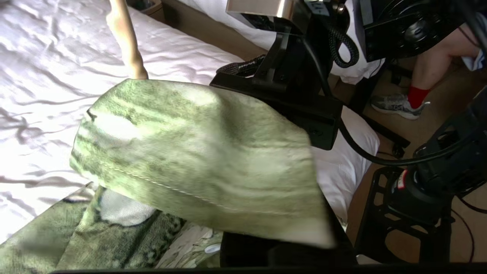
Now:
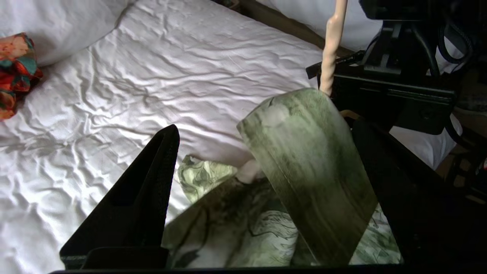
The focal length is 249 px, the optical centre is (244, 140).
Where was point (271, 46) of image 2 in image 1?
[186, 59]
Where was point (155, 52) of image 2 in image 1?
[39, 68]
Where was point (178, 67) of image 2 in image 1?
[71, 87]
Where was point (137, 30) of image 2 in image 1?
[14, 37]
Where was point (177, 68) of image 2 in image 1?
[69, 89]
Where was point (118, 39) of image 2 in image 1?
out of view
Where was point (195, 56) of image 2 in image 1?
[93, 72]
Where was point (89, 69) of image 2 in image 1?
out of view
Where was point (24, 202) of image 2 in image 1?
out of view
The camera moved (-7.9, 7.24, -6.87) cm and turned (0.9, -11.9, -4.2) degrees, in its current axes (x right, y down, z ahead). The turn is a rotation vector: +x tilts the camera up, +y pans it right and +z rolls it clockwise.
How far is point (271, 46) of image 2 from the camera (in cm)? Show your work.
Same point in image 1: (186, 59)
Lens distortion: small
Corrected for the turn = (186, 59) rotated by (-0.9, 11.9, 4.2) degrees = (245, 63)
Parallax in x = 245 − 271 = -26 px
Pixels from centre = 245 − 244 = 1 px
Depth = (focal length × move right − pixels from centre × move ahead) / parallax = (249 × (-7.9) − 1 × (-6.87)) / (-26) = (-1967.1 − (-6.87)) / (-26) = -1960.23 / (-26) = 75.4 cm
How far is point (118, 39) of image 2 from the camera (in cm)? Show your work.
Same point in image 1: out of view, so can't triangulate
Depth by eye ≈ 82.1 cm
